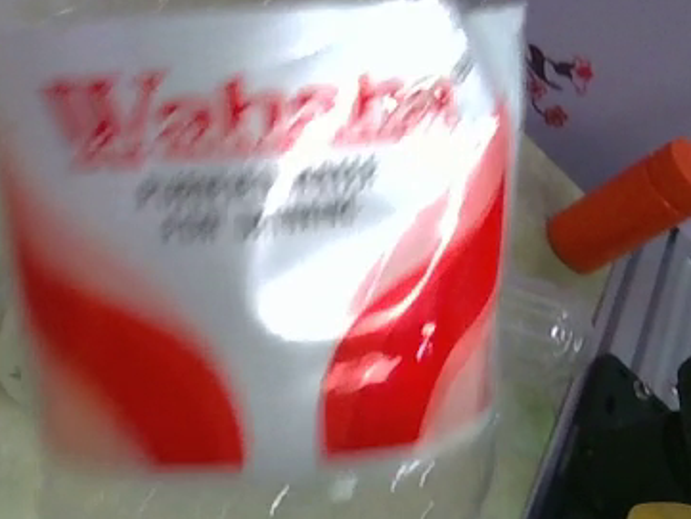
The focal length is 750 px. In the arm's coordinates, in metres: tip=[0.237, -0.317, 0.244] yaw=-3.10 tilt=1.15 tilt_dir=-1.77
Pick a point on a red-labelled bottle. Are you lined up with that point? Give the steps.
Red-labelled bottle: at (245, 278)
Spot straight below the gripper: (244, 493)
Offset right in the image ≈ -0.016 m
Offset up in the image ≈ 0.012 m
Image right, in the arm's axes = (cos(yaw), sin(yaw)) = (cos(-3.10), sin(-3.10)) = (-0.999, -0.042)
Image up, in the arm's axes = (-sin(yaw), cos(yaw)) = (0.042, -0.999)
Move = offset right × image right + offset up × image up = -0.016 × (-0.999, -0.042) + 0.012 × (0.042, -0.999) = (0.016, -0.011) m
New position = tip + move = (0.237, -0.317) + (0.016, -0.011) = (0.253, -0.328) m
Length of the move = √(0.016² + (-0.011)²) = 0.019 m
Lined up (within 0.02 m)? 0.019 < 0.02, so yes
